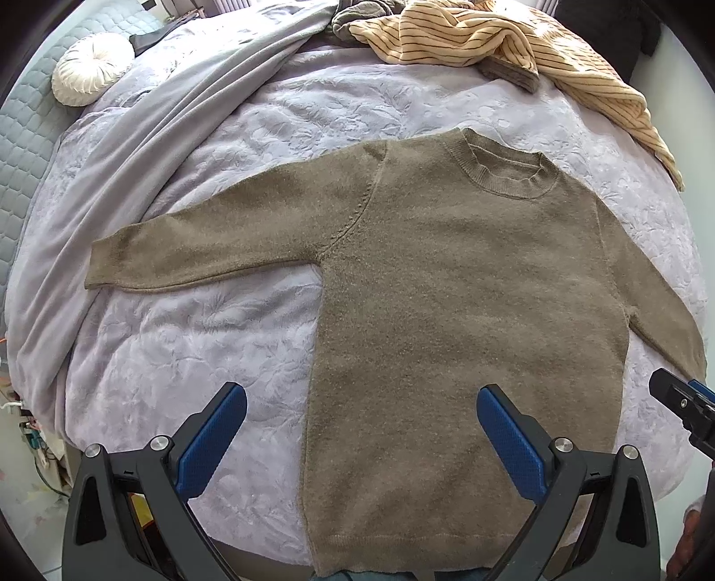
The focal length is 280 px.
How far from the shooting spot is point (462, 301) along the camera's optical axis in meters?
0.278

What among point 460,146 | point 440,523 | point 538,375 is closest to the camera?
point 440,523

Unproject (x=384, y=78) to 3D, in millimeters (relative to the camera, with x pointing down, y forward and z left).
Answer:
(-378, 347, -42)

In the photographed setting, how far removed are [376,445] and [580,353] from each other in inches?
10.35

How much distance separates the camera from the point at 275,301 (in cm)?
29.2

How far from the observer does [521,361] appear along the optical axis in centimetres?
25.4

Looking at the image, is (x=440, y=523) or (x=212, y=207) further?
(x=212, y=207)

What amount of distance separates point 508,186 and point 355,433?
348mm

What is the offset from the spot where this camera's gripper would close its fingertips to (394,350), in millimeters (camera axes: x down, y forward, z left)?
(10, 139, -35)

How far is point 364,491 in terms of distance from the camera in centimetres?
23.2

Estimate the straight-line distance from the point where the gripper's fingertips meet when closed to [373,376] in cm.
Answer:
13.9

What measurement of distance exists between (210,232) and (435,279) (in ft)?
0.952

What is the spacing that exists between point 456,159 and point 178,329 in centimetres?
41.2

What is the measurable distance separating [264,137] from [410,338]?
1.176 feet

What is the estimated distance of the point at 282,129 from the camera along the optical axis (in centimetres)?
34.8

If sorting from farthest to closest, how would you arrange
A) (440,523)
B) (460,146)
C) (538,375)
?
(460,146)
(538,375)
(440,523)

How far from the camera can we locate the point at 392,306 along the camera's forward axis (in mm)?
279

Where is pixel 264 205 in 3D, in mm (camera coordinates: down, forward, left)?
(-126, 321, 121)

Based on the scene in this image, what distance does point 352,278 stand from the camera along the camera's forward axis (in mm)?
288

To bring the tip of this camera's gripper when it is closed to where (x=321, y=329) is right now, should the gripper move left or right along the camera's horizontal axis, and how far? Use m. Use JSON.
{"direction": "left", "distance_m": 0.037}

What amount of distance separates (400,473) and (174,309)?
328 mm

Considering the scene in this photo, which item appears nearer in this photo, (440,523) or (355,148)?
(440,523)

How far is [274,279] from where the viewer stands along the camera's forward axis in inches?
11.62

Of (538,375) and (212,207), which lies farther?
(212,207)

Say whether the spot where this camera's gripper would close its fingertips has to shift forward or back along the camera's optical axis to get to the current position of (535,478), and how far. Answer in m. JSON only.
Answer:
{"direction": "back", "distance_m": 0.073}

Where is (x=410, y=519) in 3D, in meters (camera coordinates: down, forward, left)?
(0.219, 0.214, -0.053)

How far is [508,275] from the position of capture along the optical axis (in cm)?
28.0
